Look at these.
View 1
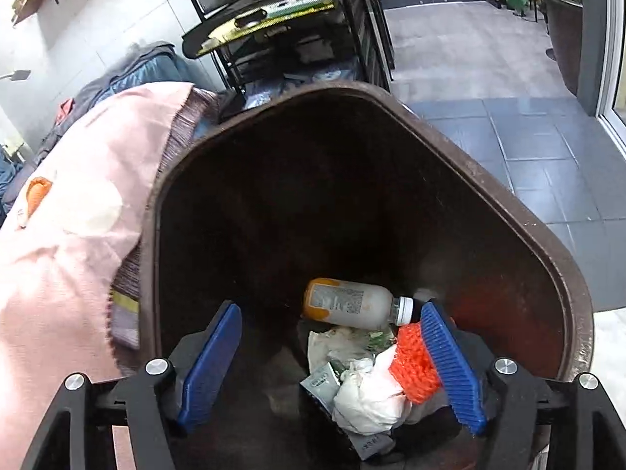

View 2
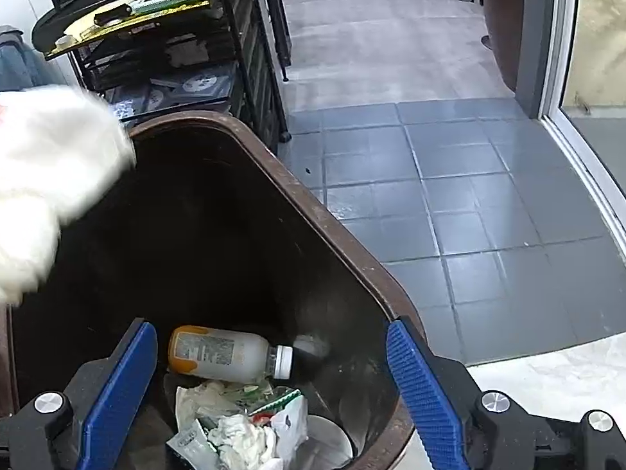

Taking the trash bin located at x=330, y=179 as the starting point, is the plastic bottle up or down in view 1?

down

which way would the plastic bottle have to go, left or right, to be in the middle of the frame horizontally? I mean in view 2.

right

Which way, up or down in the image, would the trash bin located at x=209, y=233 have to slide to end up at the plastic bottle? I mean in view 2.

down

